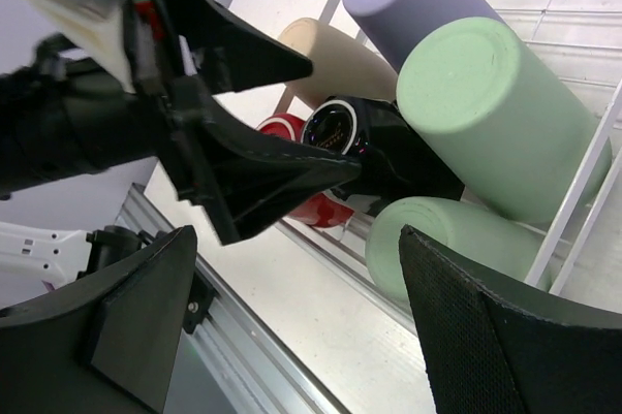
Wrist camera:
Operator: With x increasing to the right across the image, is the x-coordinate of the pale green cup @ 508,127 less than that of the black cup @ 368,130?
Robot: no
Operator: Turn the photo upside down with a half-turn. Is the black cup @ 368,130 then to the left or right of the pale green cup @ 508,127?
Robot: right
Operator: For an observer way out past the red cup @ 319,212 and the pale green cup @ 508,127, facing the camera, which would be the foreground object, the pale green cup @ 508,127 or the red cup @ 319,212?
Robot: the red cup
